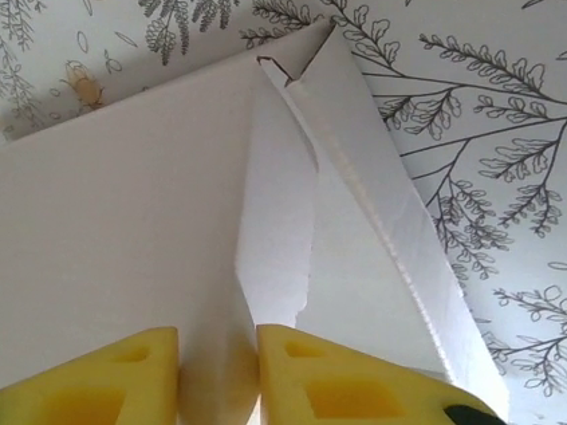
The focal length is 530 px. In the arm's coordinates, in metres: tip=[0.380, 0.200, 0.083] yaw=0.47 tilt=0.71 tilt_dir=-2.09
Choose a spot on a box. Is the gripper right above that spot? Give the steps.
Box: at (87, 259)
Where the gripper would land: (217, 350)
Offset right in the image ≈ -0.047 m
Offset up in the image ≈ -0.023 m, after correcting for the viewing angle (in raw pixels, the point is above the landing spot)
Image right, in the arm's axes = (cos(yaw), sin(yaw)) = (cos(0.47), sin(0.47)) = (0.892, 0.453)
Image up, in the arm's axes = (-sin(yaw), cos(yaw)) = (-0.453, 0.892)
Move = offset right * image right + offset up * image up = -0.047 * (0.892, 0.453) + (-0.023) * (-0.453, 0.892) = (-0.032, -0.042) m
Goal = tip + move = (0.380, 0.200) + (-0.032, -0.042) = (0.348, 0.158) m
Length of the move = sqrt((-0.032)^2 + (-0.042)^2) = 0.053 m
Lined up (within 0.02 m)? 0.053 >= 0.02, so no
